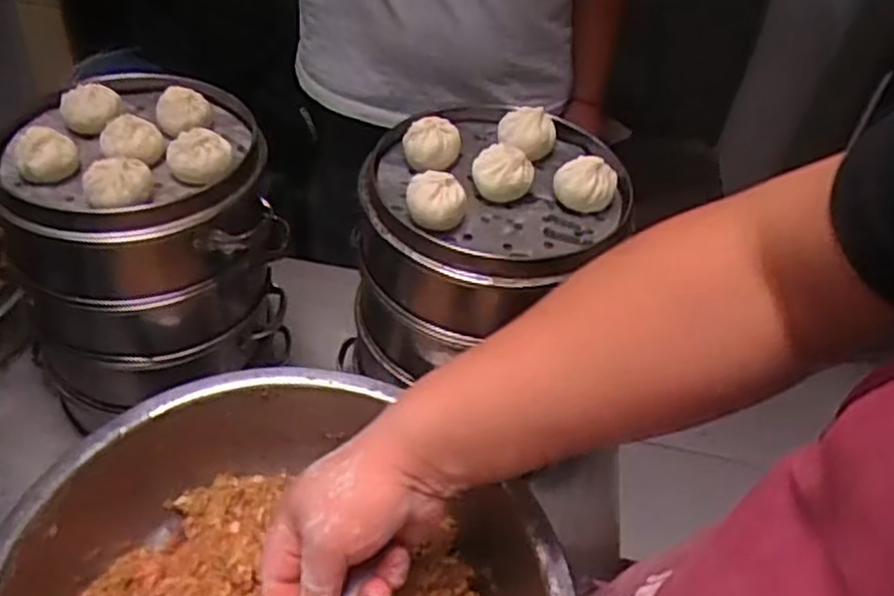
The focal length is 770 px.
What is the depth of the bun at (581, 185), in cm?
54.9
